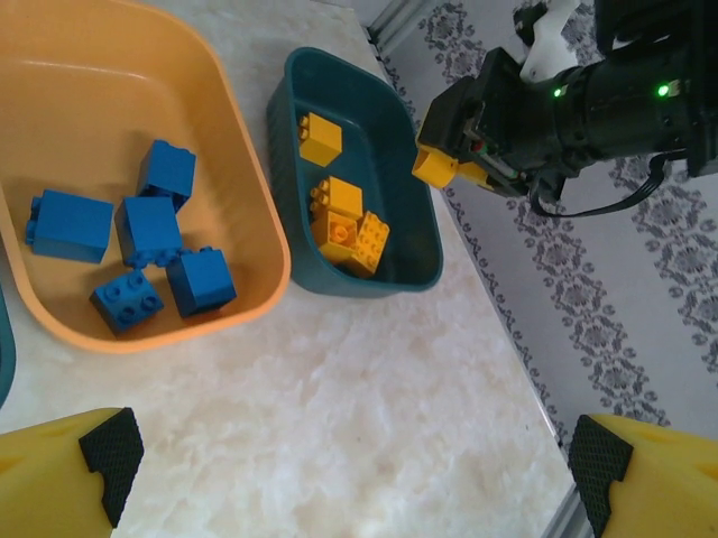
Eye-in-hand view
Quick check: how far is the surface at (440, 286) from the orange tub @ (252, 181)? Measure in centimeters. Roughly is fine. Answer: 28 centimeters
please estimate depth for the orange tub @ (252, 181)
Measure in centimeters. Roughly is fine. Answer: 33 centimeters
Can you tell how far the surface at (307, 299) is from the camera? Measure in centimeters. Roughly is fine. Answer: 40 centimeters
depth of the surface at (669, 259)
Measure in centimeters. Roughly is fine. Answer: 51 centimeters
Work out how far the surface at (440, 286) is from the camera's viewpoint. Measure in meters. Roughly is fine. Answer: 0.53 meters
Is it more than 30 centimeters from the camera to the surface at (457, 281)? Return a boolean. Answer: true
